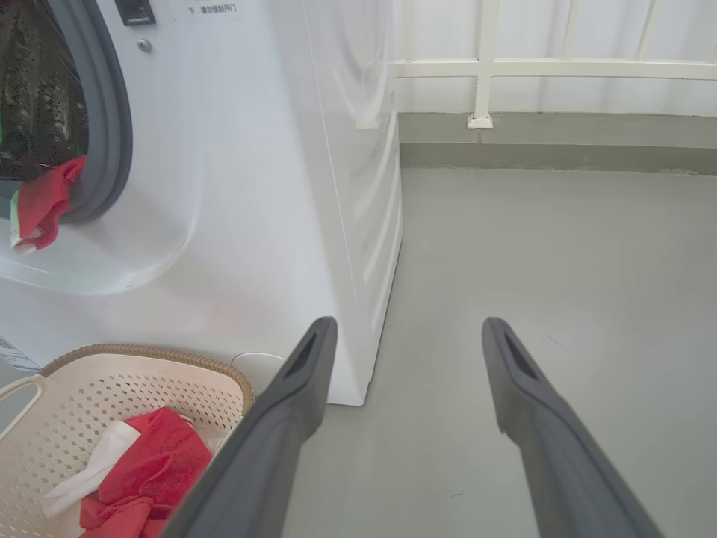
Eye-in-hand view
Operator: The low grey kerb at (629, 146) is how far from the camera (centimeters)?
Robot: Approximately 90.6 cm.
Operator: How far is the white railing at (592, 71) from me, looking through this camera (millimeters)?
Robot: The camera is 869 mm from the white railing at (592, 71).
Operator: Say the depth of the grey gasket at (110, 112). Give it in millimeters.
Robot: Close to 283 mm.
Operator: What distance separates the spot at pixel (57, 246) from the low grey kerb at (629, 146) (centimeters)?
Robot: Just about 120.0 cm.
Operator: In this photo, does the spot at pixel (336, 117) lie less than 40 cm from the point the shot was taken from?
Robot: yes
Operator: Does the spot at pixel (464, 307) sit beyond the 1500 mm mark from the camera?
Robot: no
